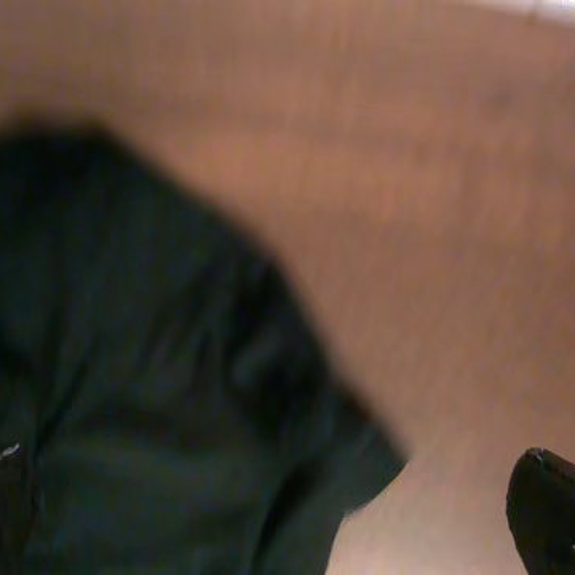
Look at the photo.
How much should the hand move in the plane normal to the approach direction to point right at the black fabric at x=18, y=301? Left 0.125 m / down 0.041 m
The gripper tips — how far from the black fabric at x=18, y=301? Approximately 0.203 m
